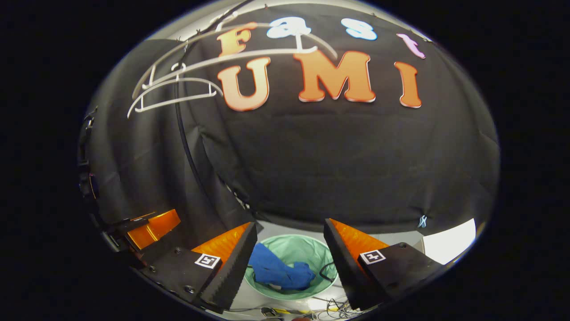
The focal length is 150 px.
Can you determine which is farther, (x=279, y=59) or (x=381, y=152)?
(x=381, y=152)

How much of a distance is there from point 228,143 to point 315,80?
67.9cm

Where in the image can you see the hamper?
(303, 252)

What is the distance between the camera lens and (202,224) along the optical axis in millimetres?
823

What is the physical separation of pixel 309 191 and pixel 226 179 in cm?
64.0

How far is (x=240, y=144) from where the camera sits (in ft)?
2.78

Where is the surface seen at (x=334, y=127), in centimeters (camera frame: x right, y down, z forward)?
(22.8, -19.6, 63.0)

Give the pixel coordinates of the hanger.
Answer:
(173, 91)

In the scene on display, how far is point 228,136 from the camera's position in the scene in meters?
0.86

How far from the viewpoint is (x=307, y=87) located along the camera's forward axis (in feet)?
1.82

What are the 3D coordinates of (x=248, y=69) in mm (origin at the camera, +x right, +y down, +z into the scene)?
(-192, -544, 564)

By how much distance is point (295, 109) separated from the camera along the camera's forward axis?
63.6cm

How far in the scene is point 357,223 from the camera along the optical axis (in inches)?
37.59

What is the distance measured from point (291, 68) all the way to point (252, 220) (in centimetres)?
131.1

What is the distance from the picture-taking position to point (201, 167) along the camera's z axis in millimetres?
905

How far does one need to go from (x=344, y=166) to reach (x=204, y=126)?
3.015 feet

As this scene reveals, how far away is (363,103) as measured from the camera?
0.52 metres

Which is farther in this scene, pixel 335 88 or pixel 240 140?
pixel 240 140
